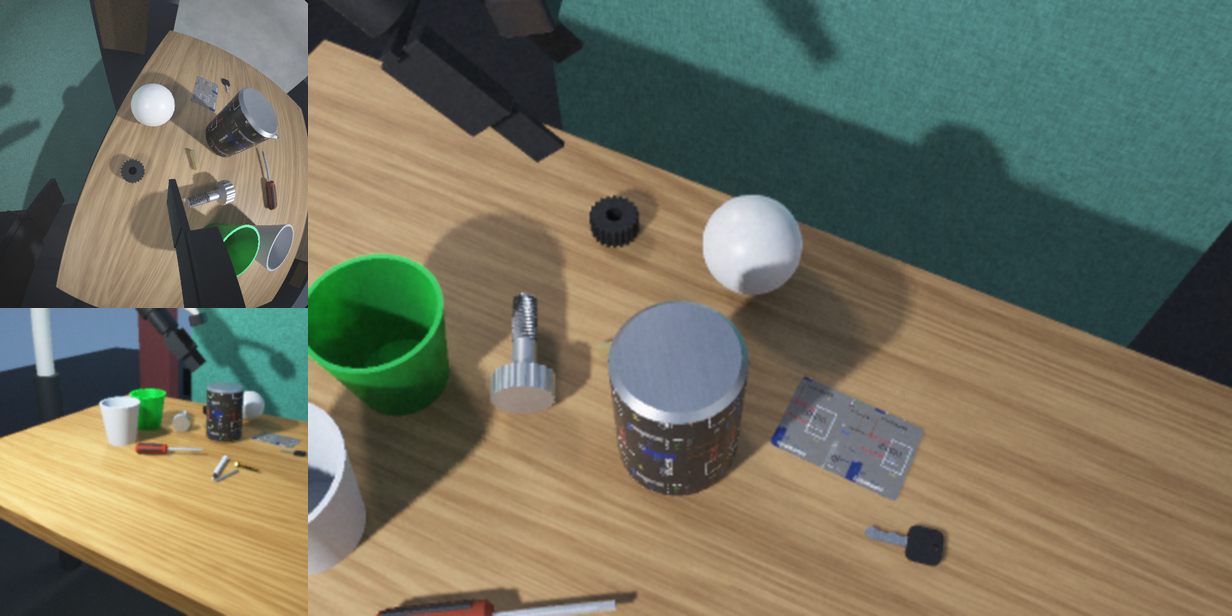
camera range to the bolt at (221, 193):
0.184m.
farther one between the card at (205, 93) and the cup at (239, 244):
The card.
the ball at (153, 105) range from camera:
0.170m.
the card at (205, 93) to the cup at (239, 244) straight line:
0.285m.
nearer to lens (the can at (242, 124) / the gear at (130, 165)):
The can.
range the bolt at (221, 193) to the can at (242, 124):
0.104m.
